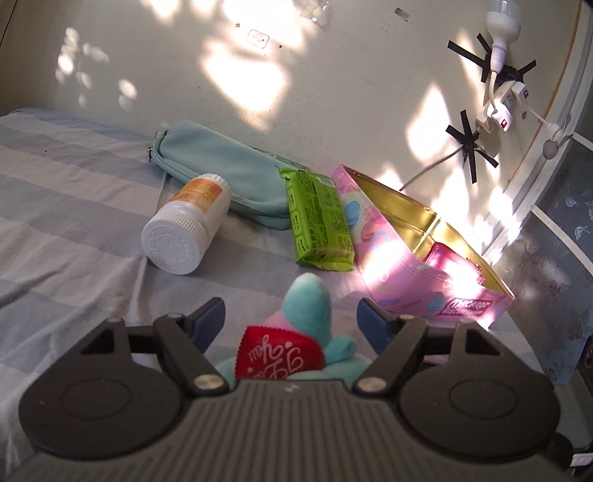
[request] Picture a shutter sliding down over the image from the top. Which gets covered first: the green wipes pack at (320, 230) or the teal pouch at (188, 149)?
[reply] the teal pouch
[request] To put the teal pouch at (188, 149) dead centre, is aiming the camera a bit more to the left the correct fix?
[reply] yes
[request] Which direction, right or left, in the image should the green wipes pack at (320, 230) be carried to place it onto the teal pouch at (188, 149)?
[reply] left
